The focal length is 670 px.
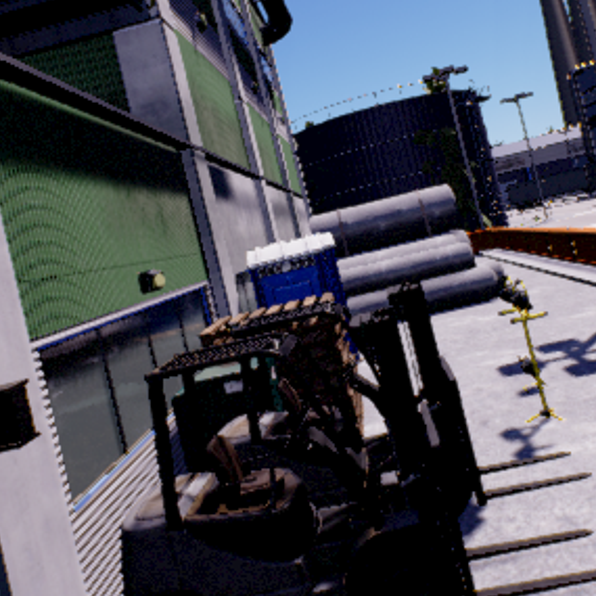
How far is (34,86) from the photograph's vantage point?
21.7 ft

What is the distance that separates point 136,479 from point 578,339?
836 cm

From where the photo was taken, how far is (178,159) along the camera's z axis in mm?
11967

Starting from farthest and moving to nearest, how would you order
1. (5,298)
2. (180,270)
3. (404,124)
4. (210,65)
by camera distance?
(404,124), (210,65), (180,270), (5,298)

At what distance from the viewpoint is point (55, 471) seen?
545 cm

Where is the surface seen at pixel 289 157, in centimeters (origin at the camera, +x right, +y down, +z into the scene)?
(-40, -728, 3354)

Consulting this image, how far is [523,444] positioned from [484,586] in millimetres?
2906

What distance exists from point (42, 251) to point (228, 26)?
1832 cm

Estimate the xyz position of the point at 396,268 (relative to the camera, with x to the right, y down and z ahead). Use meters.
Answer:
(2.94, -0.97, 19.86)

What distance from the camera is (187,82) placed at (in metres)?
13.0

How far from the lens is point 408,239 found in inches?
991

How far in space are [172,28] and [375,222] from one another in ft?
44.7

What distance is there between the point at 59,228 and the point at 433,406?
414 cm

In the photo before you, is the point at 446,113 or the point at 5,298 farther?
the point at 446,113

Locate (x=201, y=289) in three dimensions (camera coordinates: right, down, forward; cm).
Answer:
(-169, -21, 1194)

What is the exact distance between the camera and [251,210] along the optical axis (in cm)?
1855

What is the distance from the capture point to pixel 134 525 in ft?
17.2

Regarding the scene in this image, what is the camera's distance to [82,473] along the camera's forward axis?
6.61 metres

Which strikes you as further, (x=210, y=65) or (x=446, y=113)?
(x=446, y=113)

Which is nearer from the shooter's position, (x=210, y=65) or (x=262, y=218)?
(x=210, y=65)

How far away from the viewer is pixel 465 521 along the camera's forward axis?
21.4 ft

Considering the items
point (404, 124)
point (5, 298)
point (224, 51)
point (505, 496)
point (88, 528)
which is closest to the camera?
point (5, 298)

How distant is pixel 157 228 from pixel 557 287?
12.6 m
